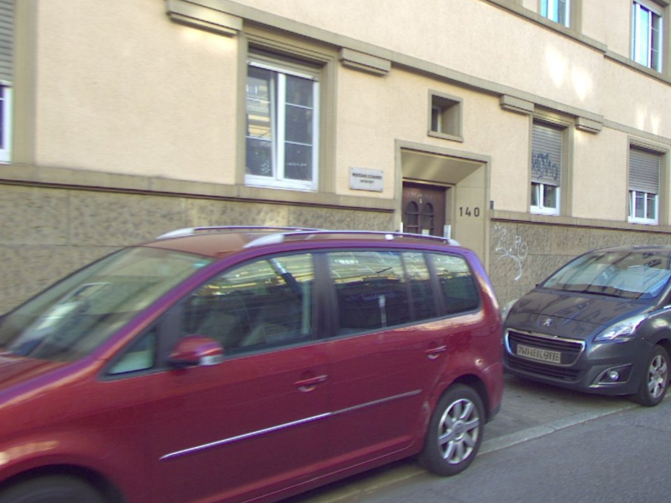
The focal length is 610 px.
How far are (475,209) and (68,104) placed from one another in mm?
6351

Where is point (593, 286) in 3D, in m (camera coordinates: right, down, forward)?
(2.95, 0.39, 6.77)

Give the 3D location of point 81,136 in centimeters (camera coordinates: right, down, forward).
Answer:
(-258, -113, 652)

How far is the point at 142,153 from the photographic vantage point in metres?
6.87

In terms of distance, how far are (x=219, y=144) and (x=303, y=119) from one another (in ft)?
4.53

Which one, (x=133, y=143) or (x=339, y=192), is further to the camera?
(x=339, y=192)

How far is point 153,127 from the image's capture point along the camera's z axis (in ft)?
22.9

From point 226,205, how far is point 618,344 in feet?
15.0

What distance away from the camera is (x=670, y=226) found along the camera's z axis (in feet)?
45.8

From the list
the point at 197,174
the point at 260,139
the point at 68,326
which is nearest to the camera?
the point at 68,326

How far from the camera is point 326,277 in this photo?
3651 mm

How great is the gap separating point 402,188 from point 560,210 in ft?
13.8

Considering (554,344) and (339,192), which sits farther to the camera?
(339,192)

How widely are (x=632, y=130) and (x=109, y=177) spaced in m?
11.1

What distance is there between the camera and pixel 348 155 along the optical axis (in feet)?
27.9

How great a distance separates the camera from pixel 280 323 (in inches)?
149

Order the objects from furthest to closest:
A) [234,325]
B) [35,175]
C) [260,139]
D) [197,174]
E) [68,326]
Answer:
[260,139], [197,174], [35,175], [234,325], [68,326]

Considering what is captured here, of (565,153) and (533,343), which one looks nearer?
(533,343)

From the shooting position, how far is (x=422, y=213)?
11.0 meters

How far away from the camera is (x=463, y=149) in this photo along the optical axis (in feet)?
32.2

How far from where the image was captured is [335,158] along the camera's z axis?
8.31 m

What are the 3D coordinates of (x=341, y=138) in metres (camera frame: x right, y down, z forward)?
(0.10, -1.49, 8.43)

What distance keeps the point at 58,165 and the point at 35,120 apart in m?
0.45
